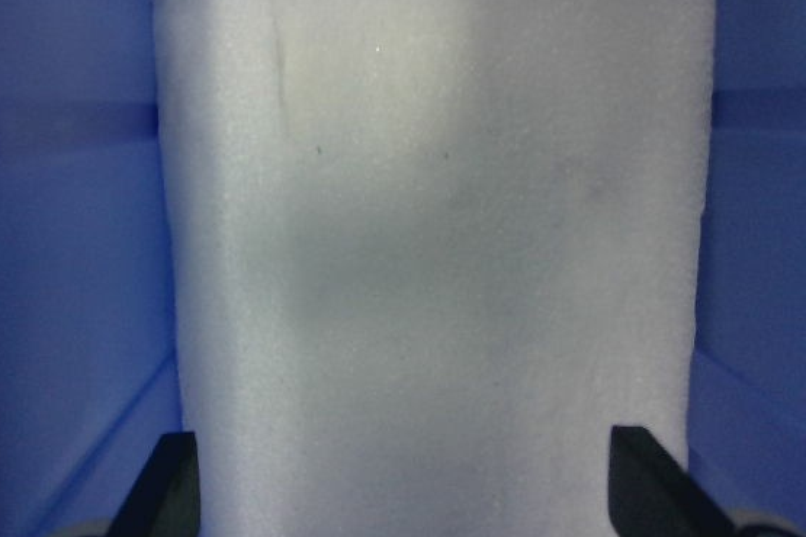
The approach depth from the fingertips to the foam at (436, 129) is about 6.3 centimetres.
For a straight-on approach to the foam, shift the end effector 1.6 centimetres to the right and 7.5 centimetres up.
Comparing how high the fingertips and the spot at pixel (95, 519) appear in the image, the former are higher.
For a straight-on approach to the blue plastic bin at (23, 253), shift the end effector 8.0 centimetres to the left and 4.9 centimetres up.
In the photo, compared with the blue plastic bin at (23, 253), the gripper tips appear lower.
